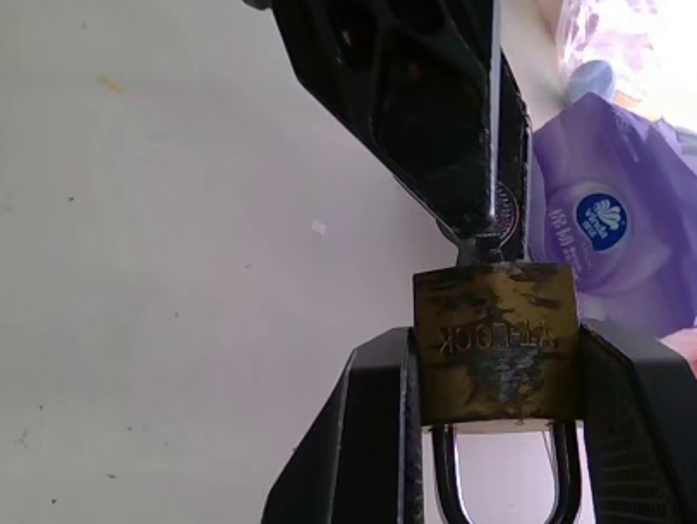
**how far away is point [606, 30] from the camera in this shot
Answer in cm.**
approx. 46.6 centimeters

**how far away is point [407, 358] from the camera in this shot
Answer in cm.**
approx. 9.0 centimeters

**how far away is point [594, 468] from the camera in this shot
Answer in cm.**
approx. 8.3 centimeters

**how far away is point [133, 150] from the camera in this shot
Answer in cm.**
approx. 22.7 centimeters

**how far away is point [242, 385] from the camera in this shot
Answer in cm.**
approx. 20.8 centimeters

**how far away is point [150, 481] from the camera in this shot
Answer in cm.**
approx. 17.6 centimeters

